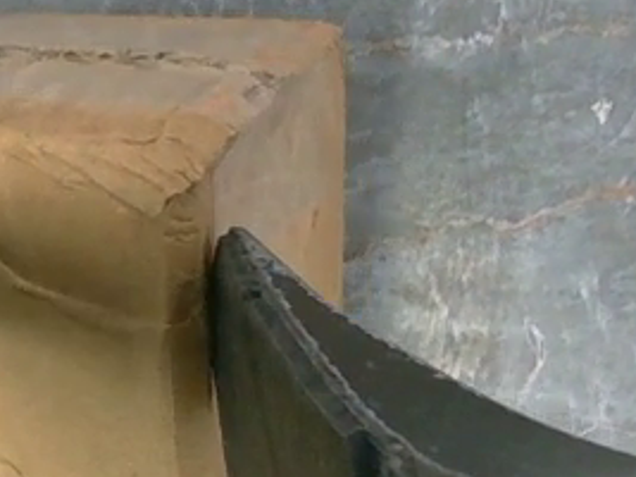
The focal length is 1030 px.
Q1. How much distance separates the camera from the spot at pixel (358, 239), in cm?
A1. 27.9

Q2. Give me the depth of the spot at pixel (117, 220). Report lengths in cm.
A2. 13.3

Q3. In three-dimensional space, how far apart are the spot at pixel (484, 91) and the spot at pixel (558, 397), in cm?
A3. 7.8

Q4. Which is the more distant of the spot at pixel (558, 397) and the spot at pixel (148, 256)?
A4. spot at pixel (558, 397)

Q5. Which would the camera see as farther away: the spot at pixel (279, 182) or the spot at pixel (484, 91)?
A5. spot at pixel (484, 91)

